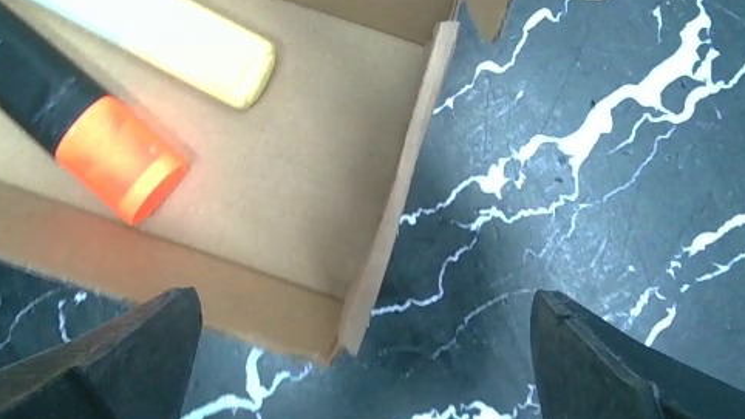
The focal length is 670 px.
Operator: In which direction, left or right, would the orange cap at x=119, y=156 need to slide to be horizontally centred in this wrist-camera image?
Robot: right
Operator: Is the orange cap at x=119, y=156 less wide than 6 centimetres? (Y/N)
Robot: Y
